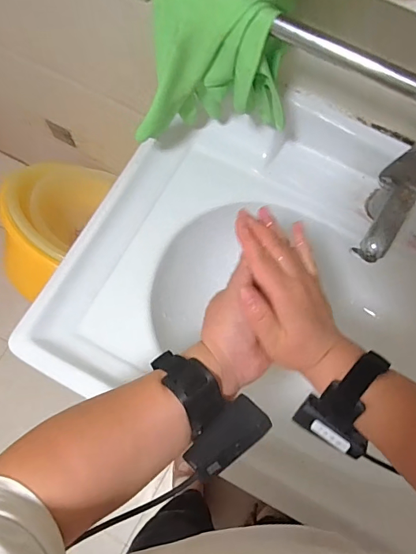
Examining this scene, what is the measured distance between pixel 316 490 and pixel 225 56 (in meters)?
0.478

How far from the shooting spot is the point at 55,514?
0.268 metres

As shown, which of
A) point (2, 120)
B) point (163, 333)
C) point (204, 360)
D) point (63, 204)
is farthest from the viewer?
point (2, 120)

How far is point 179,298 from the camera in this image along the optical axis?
601 mm

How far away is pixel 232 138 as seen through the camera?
61.9 centimetres

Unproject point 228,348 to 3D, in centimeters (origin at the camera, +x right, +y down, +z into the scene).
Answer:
(1.7, 6.0, 35.7)

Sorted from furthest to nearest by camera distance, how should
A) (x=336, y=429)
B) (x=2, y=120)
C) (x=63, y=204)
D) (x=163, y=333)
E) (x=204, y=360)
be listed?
(x=2, y=120)
(x=63, y=204)
(x=163, y=333)
(x=336, y=429)
(x=204, y=360)

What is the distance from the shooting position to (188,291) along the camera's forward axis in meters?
0.605

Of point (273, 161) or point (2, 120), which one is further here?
point (2, 120)

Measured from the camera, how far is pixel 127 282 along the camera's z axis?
1.897 feet

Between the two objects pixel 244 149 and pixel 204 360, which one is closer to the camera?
pixel 204 360

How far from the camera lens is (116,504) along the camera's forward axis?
31.0cm

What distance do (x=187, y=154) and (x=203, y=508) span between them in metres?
0.895

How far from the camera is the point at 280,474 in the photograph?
1.621ft

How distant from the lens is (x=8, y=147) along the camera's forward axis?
1.368 meters

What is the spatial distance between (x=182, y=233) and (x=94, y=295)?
146mm

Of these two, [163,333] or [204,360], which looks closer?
[204,360]

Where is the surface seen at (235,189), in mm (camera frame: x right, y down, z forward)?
(38, -123, 621)

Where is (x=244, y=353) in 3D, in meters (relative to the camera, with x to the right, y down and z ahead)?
(0.031, 0.066, 0.363)

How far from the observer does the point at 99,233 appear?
578mm

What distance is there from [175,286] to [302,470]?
11.35 inches

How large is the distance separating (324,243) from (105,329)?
0.331 metres

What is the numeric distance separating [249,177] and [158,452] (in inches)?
16.47
